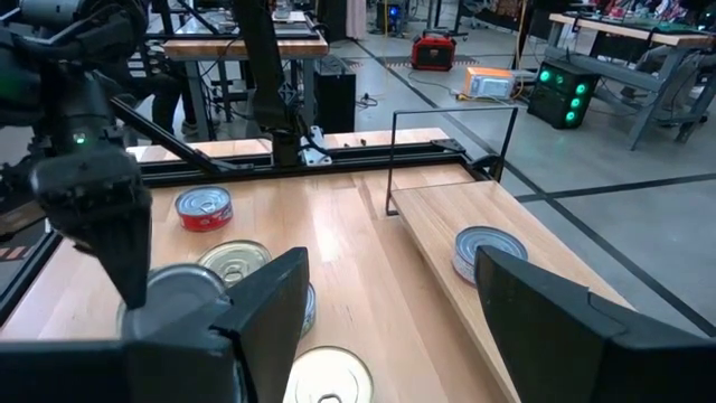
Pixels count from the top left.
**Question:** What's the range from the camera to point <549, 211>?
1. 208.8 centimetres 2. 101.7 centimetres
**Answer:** 1

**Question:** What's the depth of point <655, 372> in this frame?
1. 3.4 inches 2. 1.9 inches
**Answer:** 2

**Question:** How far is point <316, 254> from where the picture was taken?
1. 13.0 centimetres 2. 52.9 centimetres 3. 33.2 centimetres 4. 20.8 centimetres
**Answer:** 2

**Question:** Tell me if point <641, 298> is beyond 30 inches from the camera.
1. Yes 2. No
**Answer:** 1

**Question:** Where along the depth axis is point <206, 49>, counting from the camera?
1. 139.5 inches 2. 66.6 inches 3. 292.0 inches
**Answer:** 2

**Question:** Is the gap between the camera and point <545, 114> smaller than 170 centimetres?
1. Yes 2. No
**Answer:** 2

